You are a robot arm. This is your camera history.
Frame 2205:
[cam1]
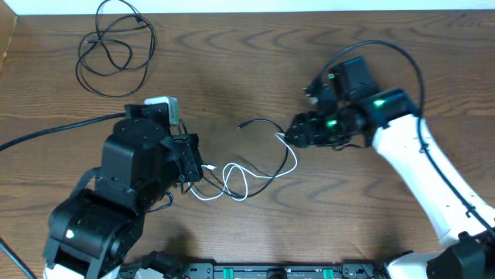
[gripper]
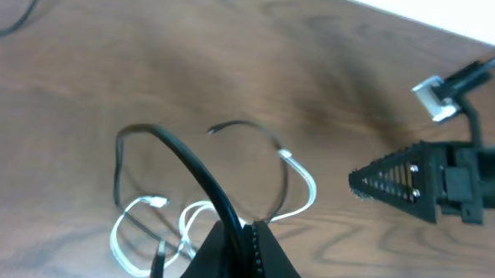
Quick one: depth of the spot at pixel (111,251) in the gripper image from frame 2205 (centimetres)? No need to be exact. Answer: around 35 cm
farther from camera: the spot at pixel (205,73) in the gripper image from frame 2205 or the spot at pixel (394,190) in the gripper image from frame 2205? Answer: the spot at pixel (205,73) in the gripper image from frame 2205
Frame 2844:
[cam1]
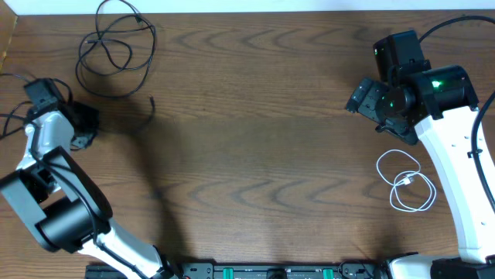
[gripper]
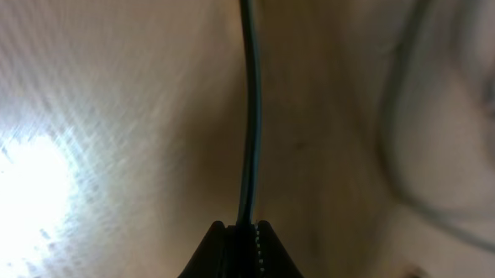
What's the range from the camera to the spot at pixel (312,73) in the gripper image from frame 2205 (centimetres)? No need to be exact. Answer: around 55 cm
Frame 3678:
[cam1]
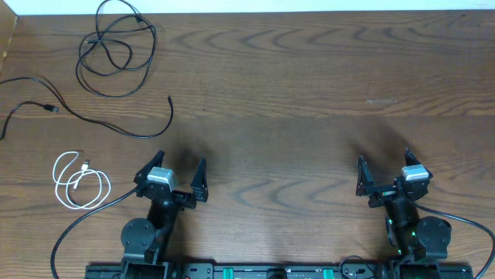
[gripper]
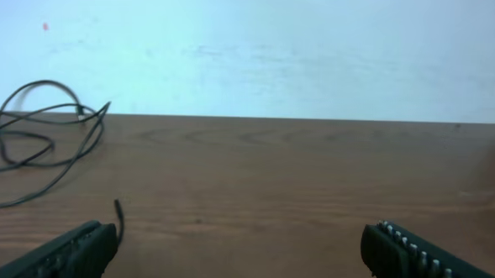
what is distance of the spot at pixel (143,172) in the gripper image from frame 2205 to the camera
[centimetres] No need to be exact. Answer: around 39 cm
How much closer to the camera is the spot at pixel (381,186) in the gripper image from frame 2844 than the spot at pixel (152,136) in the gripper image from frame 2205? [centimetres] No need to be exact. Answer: 24 cm
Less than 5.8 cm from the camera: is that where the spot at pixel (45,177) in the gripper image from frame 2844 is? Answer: no
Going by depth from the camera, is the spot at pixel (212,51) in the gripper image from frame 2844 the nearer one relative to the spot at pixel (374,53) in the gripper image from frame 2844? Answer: yes
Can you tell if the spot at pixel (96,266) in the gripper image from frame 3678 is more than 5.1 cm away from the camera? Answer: yes
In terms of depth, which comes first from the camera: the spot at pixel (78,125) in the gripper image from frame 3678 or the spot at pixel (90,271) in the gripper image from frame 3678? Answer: the spot at pixel (90,271) in the gripper image from frame 3678
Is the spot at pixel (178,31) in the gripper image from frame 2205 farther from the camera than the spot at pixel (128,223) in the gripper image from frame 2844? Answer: yes
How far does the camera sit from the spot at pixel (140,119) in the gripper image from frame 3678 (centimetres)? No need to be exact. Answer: around 57 cm
